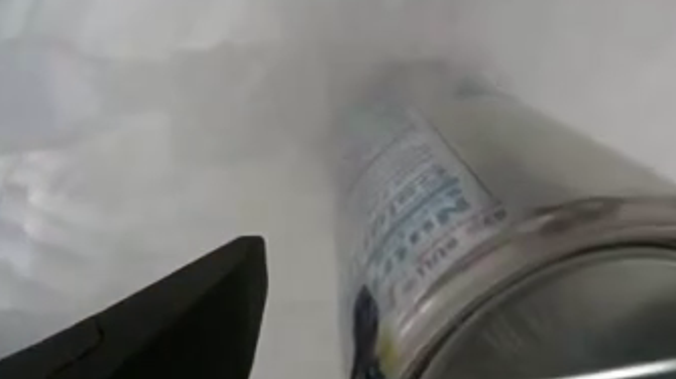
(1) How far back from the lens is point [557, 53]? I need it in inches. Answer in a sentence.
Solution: The camera is 7.1 inches from point [557, 53].
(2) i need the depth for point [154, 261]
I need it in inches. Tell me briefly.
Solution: Roughly 7.6 inches from the viewpoint.
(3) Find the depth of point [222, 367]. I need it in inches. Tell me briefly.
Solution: Maybe 3.6 inches.
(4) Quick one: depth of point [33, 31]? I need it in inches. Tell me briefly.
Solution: Depth: 6.9 inches.
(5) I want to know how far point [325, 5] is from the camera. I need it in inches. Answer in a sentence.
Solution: I'd estimate 6.9 inches.
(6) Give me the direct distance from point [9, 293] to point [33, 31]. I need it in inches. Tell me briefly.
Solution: roughly 2.9 inches
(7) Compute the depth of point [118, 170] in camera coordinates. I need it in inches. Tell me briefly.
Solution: 7.3 inches, roughly.
